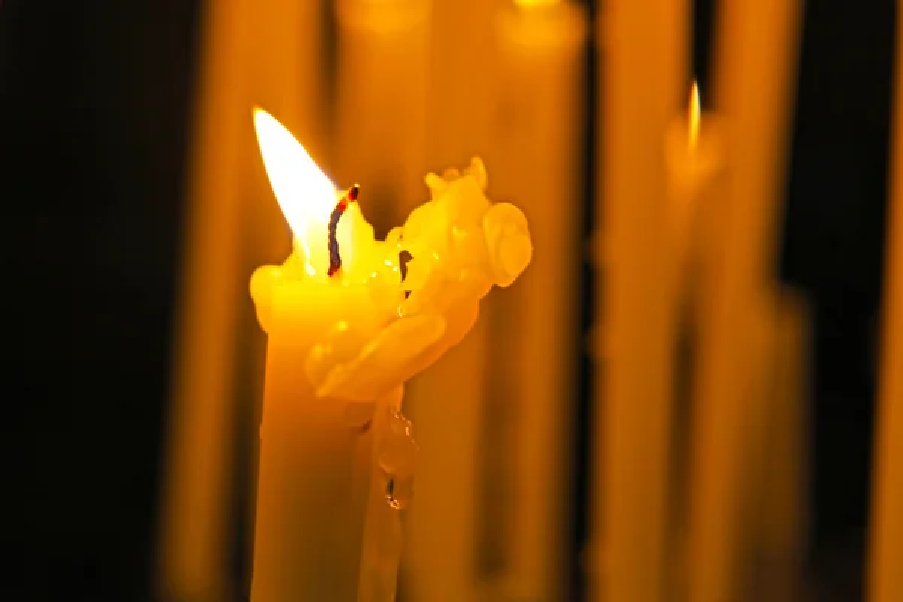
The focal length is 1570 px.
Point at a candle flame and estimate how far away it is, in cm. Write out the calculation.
Pixel: (297, 185)
Opposite edges: (259, 107), (319, 270)
Apparent size = √((319 - 259)² + (270 - 107)²) = 174 px
Physical size ≈ 1.9 cm
Distance = focal length × physical size / apparent size = 1570 × 1.9 / 174 = 17.1 cm
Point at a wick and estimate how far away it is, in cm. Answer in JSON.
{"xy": [334, 226], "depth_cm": 16.4}
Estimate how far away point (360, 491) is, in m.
0.17
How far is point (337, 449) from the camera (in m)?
0.16
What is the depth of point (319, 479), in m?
0.16
